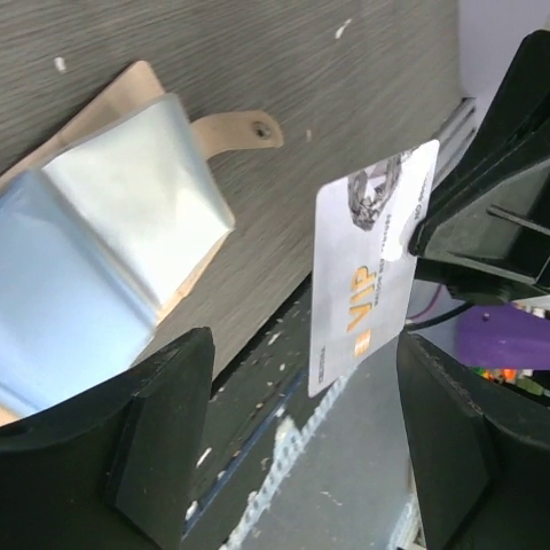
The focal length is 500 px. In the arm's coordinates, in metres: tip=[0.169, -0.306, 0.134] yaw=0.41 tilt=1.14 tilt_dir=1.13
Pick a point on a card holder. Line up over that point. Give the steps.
Card holder: pixel (20, 309)
Going straight down, the gripper lands at: (76, 288)
Gap right in the picture ≈ -0.024 m
Gap up in the picture ≈ -0.004 m
Picture right, in the arm's axes = (cos(yaw), sin(yaw)) = (cos(0.41), sin(0.41)) = (0.917, 0.399)
Picture up, in the arm's axes = (-sin(yaw), cos(yaw)) = (-0.399, 0.917)
Move = gap right × picture right + gap up × picture up = -0.024 × (0.917, 0.399) + (-0.004) × (-0.399, 0.917) = (-0.020, -0.013) m
Target = tip + move = (0.169, -0.306) + (-0.020, -0.013) = (0.149, -0.319) m
Distance to move = √((-0.020)² + (-0.013)²) = 0.024 m
Already lined up (within 0.02 m)? 0.024 ≥ 0.02, so no
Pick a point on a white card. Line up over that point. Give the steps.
White card: pixel (370, 205)
Going straight down, the gripper lands at: (76, 288)
Gap right in the picture ≈ 0.015 m
Gap up in the picture ≈ 0.038 m
Picture right, in the arm's axes = (cos(yaw), sin(yaw)) = (cos(0.41), sin(0.41)) = (0.917, 0.399)
Picture up, in the arm's axes = (-sin(yaw), cos(yaw)) = (-0.399, 0.917)
Move = gap right × picture right + gap up × picture up = 0.015 × (0.917, 0.399) + 0.038 × (-0.399, 0.917) = (-0.001, 0.041) m
Target = tip + move = (0.169, -0.306) + (-0.001, 0.041) = (0.168, -0.265) m
Distance to move = √((-0.001)² + 0.041²) = 0.041 m
Already lined up (within 0.02 m)? 0.041 ≥ 0.02, so no
